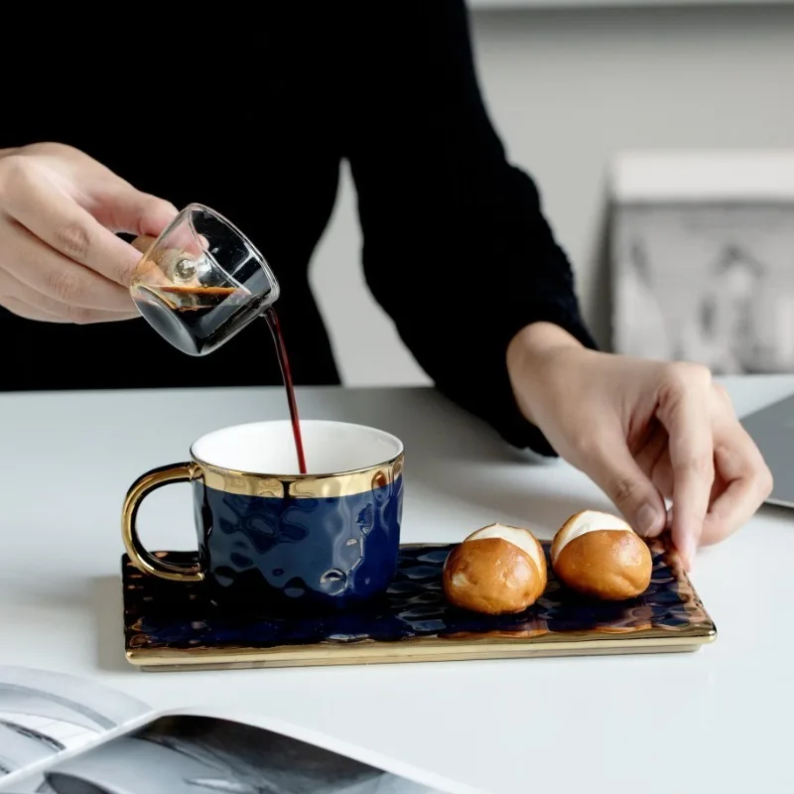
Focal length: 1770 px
The distance separating the blue rectangular tray @ (408, 624) and the glazed bread bun @ (495, 571) is roughly 4.4 centimetres.
The estimated distance from the blue ceramic mug @ (285, 515) to the surface at (562, 320) is 35.1 centimetres.
From the camera's viewpoint, the farther of the surface at (512, 466) and the blue rectangular tray is the surface at (512, 466).
Relative to the camera, the blue ceramic mug sits at a depth of 74.4 centimetres.
Relative to the camera, the glazed bread bun @ (495, 571) sits at a depth of 75.3 centimetres.
Measured from the camera, the surface at (562, 320) is 104.9 centimetres away.
